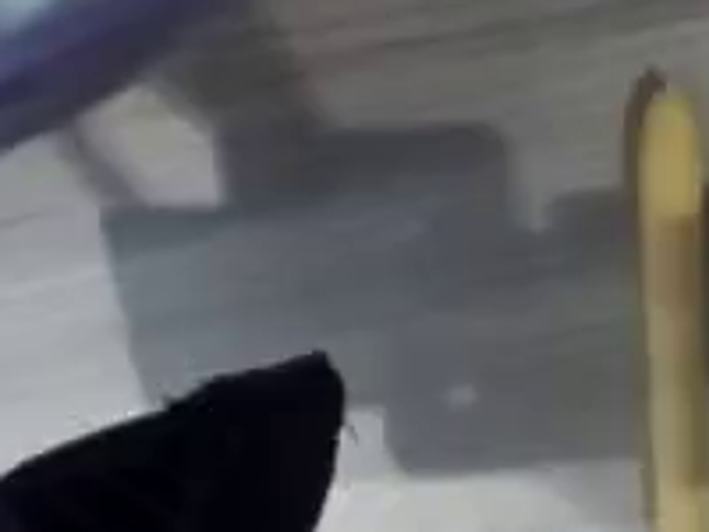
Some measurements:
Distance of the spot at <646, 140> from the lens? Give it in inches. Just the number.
8.0
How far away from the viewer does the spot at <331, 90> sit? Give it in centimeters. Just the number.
21.1
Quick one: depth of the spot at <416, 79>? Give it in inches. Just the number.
8.2
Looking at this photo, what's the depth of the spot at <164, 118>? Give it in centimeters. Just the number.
21.6
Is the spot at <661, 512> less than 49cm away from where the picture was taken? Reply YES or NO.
YES.
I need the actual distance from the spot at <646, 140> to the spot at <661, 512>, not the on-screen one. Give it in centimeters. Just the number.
7.5
